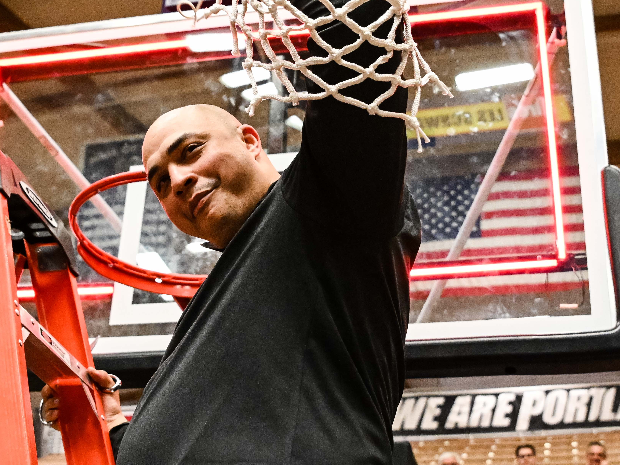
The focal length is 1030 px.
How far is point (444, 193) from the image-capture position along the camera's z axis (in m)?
3.35

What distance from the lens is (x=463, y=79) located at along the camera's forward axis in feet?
11.1

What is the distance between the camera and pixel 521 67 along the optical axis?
3332 mm

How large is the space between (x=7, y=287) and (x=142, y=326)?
1404 millimetres

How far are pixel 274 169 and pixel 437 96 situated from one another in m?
1.78

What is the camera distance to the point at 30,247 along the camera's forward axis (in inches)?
83.1

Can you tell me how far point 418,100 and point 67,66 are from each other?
2302 millimetres

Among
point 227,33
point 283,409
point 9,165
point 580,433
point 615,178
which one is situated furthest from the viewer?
point 580,433

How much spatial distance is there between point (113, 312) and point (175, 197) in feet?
4.82

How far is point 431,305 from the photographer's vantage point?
3072 mm

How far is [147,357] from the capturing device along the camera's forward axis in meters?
2.94

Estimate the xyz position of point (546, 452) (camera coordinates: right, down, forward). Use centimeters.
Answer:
(243, 226, 1090)

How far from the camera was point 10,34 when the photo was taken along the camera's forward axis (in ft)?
12.4

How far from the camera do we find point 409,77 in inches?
83.0

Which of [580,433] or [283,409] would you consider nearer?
[283,409]

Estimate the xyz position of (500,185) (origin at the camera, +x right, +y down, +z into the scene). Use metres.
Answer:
(0.59, -0.15, 3.24)

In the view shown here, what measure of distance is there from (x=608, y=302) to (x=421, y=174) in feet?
2.80

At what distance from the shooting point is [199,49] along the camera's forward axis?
11.7 feet

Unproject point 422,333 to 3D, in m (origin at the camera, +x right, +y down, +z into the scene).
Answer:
(0.32, 0.29, 2.97)

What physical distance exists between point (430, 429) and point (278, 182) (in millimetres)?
10081

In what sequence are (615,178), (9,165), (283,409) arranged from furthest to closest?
1. (615,178)
2. (9,165)
3. (283,409)

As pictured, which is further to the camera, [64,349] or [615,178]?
[615,178]

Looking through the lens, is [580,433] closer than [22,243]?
No
